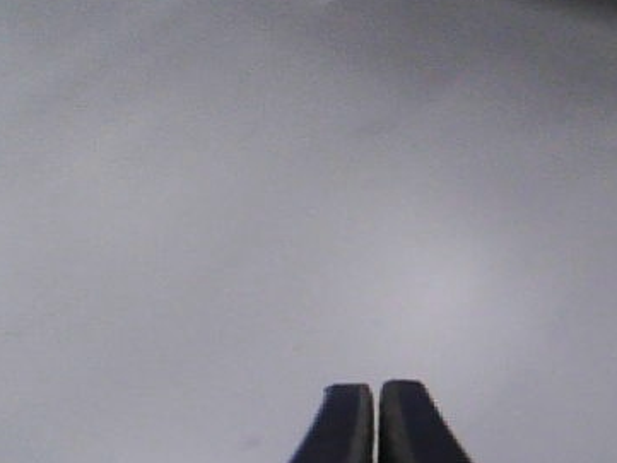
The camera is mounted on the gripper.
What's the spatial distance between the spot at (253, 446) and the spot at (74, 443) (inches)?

Roughly 11 inches.

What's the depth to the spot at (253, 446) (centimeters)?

The spot at (253, 446) sits about 125 centimeters away.

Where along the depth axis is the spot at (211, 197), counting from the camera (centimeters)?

Somewhere near 166 centimeters.

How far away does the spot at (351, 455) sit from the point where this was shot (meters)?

Depth: 0.10 meters.

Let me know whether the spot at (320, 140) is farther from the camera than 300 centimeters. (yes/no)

No.

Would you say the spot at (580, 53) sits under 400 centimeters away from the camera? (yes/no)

Yes.

